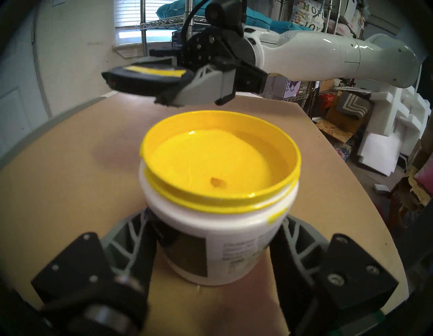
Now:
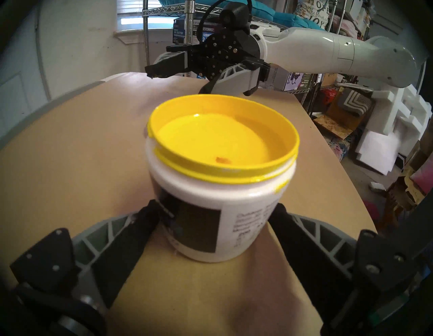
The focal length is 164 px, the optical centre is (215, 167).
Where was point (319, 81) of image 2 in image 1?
[317, 86]
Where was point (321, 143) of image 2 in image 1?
[332, 154]
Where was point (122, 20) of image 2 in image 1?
[120, 33]
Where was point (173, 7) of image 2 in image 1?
[171, 20]
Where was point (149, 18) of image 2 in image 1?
[148, 32]
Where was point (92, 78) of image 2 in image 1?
[92, 92]
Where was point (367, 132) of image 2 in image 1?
[367, 135]
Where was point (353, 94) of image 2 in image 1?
[351, 97]
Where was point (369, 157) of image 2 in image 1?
[371, 159]
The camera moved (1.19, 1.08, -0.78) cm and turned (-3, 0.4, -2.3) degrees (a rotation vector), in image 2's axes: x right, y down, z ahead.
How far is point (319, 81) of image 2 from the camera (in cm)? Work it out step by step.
Match in image 1: (317, 86)
Lens distortion: too large to triangulate
Estimated depth ≈ 130.7 cm
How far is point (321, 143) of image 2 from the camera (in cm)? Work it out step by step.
Match in image 1: (332, 154)
Lens distortion: too large to triangulate
Estimated depth ≈ 23.2 cm
